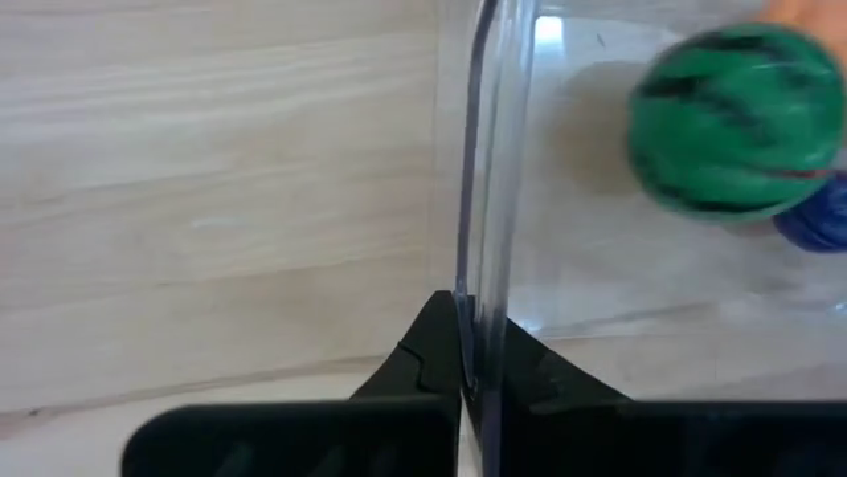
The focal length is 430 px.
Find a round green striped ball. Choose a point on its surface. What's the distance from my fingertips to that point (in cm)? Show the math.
Where the fingertips would meet: pixel (466, 317), depth ≈ 11.0 cm
Round green striped ball: pixel (736, 101), depth ≈ 12.5 cm
Forward = object depth − fingertip depth = 12.5 − 11.0 = 1.5 cm
Right of the fingertips ≈ 8.1 cm
Down from the fingertips ≈ -6.1 cm
Total distance = √(forward² + right² + down²) = √(1.5² + 8.1² + (-6.1)²) = 10.3 cm
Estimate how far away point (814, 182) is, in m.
0.130
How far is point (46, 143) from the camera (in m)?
0.178
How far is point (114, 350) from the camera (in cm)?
19.7
